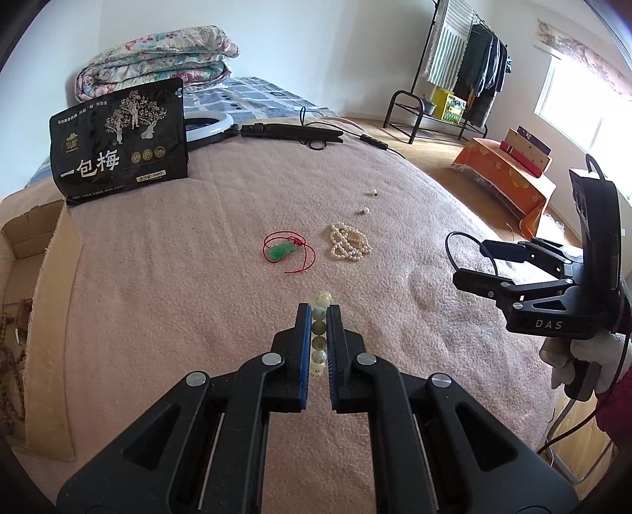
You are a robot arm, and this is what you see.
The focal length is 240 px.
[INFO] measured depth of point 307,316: 0.108 m
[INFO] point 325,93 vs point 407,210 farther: Point 325,93
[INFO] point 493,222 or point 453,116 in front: Point 493,222
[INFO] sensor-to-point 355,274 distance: 0.239 m
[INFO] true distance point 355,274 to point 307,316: 0.138 m
